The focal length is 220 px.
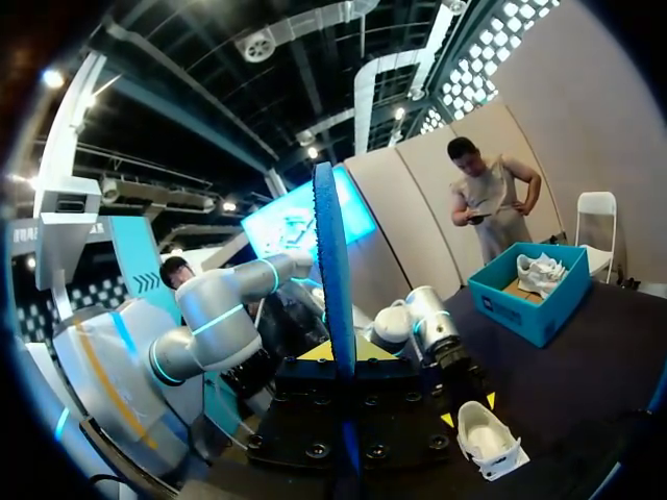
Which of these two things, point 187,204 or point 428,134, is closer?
point 428,134

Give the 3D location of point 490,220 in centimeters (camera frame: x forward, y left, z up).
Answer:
(108.4, -83.2, 21.1)

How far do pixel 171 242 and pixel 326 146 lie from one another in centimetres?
496.0

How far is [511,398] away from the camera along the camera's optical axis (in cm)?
31.2

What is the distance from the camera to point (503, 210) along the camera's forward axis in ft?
3.317

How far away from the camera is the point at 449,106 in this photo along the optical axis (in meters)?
3.964

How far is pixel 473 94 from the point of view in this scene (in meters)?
3.106

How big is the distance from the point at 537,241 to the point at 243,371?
3206 millimetres

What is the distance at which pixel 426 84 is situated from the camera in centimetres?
412.3

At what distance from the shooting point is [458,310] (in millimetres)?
811

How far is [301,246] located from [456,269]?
1.687 metres

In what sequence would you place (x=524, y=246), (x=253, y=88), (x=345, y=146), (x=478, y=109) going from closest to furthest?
1. (x=524, y=246)
2. (x=478, y=109)
3. (x=253, y=88)
4. (x=345, y=146)

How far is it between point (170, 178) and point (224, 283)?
4.836m

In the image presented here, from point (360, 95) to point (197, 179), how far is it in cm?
396.3

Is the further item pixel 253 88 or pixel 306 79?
pixel 306 79

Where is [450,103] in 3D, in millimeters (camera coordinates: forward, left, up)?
(3887, -2441, 3651)

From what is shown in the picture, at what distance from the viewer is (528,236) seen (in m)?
1.009

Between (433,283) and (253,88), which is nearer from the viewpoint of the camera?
(433,283)

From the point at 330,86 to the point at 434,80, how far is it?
263.1cm

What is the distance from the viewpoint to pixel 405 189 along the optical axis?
2113mm

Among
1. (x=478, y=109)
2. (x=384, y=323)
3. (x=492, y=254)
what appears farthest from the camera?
(x=478, y=109)

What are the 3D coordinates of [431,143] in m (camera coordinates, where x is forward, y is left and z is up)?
(2.116, -0.941, 1.277)

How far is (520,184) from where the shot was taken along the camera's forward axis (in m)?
1.839
